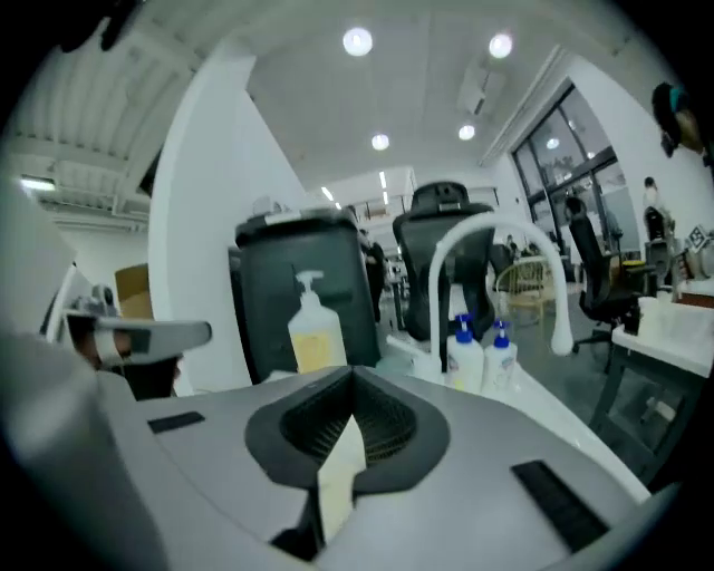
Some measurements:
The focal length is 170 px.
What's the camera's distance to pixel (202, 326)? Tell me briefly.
41.7cm, roughly.
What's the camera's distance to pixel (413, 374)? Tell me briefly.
30.4cm, roughly.
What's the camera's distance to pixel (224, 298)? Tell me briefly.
52.2cm, roughly.
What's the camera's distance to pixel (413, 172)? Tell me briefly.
527.9cm, roughly.
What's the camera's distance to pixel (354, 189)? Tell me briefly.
579.1cm, roughly.
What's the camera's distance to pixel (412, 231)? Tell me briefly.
76.1cm, roughly.
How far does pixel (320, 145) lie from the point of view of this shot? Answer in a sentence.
It's roughly 415.9cm from the lens.
